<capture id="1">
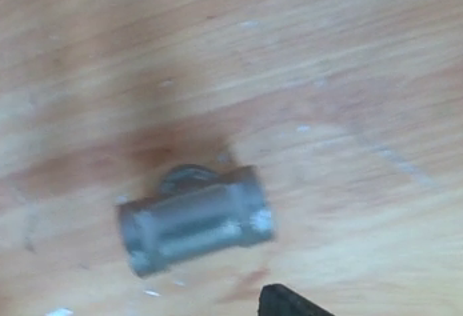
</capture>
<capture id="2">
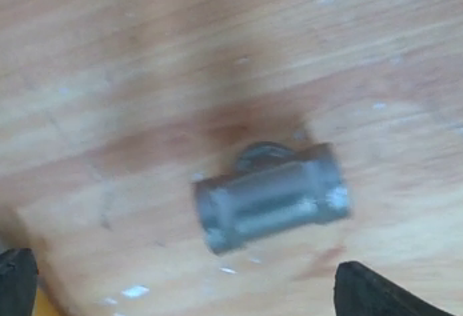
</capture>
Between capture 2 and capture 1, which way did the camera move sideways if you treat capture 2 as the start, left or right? right
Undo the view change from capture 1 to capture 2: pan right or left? right
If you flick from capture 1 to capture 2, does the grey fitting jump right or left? right
